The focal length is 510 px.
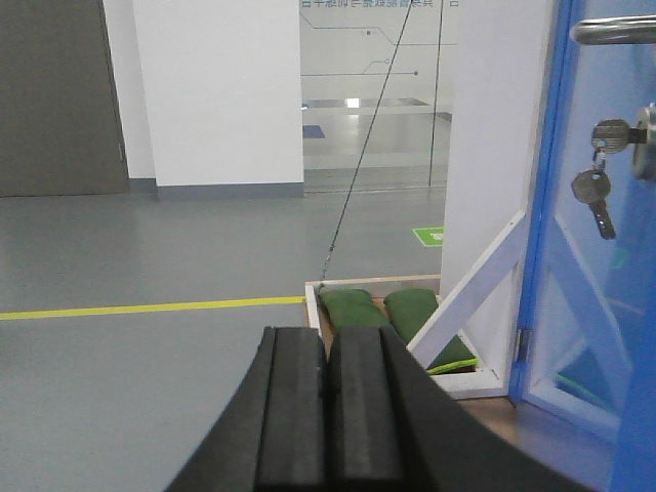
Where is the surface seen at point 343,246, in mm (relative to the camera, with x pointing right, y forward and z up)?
(90, 2691, -88)

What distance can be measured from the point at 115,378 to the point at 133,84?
2355 mm

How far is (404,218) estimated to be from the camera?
3085 mm

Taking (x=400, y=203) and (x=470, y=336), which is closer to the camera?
(x=470, y=336)

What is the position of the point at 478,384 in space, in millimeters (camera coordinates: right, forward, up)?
(446, 1511, -458)

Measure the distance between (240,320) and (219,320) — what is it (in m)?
0.079

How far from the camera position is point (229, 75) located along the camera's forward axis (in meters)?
3.238

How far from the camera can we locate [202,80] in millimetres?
3234

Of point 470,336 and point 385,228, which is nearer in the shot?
point 470,336

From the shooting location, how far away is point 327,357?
0.117m

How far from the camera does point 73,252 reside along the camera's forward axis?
8.627 feet

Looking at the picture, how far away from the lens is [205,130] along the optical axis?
3.319m

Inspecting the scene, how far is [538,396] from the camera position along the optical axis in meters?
1.244

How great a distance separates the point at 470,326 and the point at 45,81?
3.098m

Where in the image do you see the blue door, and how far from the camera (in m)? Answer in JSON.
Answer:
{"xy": [579, 309], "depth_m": 0.885}

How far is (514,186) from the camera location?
4.520 ft

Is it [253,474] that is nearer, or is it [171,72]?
[253,474]

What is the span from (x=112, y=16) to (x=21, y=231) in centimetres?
145.2
